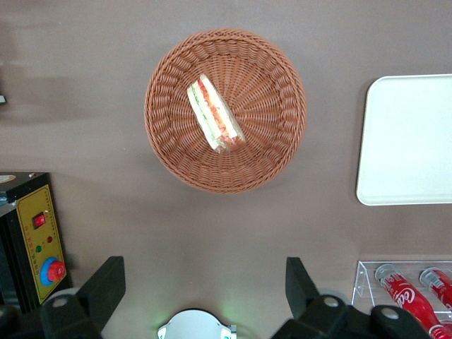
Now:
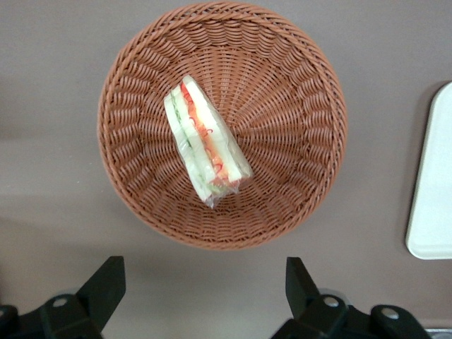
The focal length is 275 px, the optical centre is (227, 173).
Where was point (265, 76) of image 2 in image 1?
[253, 75]
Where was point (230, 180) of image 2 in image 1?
[230, 137]
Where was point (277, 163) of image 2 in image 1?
[262, 134]
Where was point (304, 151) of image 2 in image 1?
[281, 126]
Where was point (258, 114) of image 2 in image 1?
[249, 100]
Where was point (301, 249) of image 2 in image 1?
[281, 200]
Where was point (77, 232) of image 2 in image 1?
[121, 186]
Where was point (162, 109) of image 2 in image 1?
[185, 96]
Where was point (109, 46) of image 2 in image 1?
[150, 55]
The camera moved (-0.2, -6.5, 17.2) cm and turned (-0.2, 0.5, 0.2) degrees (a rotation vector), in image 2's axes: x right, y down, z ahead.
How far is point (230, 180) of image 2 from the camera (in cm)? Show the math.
In image 1: (230, 137)
Lens distortion: small
Without the rotation = (230, 137) rotated by (0.2, -0.5, -0.2) degrees = (227, 136)
Disparity in y = 136 − 180 = -44 px
Pixels from centre = 136 − 173 = -37 px
Depth = (focal length × move down − pixels from centre × move ahead) ÷ disparity = (275 × (-6.5) − (-37) × 17.2) ÷ (-44) = (-1787.5 − (-636.4)) ÷ (-44) = -1151.1 ÷ (-44) = 26.2 cm
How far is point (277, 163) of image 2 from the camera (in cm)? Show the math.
In image 1: (262, 134)
Lens distortion: small
Without the rotation = (262, 134) rotated by (0.2, -0.5, -0.2) degrees = (259, 133)
Disparity in y = 133 − 163 = -30 px
Pixels from centre = 133 − 173 = -40 px
Depth = (focal length × move down − pixels from centre × move ahead) ÷ disparity = (275 × (-6.5) − (-40) × 17.2) ÷ (-30) = (-1787.5 − (-688)) ÷ (-30) = -1099.5 ÷ (-30) = 36.6 cm
